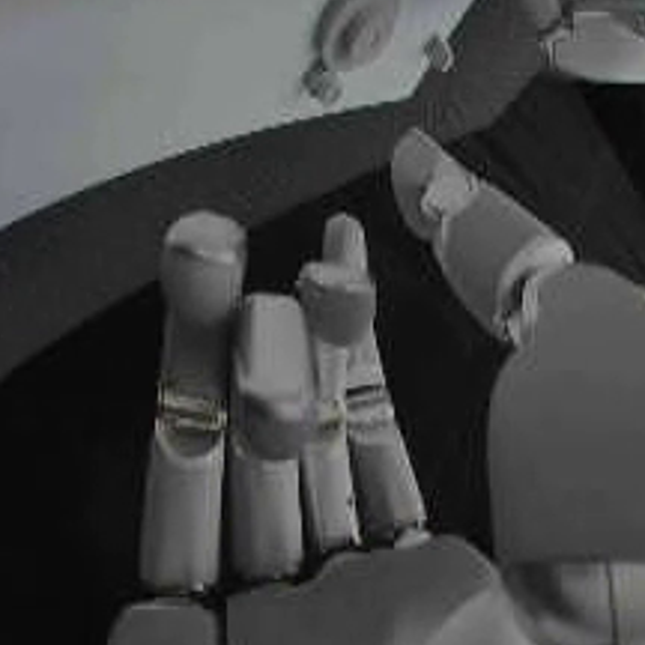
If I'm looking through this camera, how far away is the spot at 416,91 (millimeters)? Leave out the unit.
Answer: 387
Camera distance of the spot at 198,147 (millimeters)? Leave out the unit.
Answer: 240
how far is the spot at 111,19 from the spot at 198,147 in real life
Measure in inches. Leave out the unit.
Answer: 4.3
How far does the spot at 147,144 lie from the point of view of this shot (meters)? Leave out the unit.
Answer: 0.202
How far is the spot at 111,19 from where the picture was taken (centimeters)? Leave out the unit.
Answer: 13.2
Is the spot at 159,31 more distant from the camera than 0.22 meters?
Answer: no
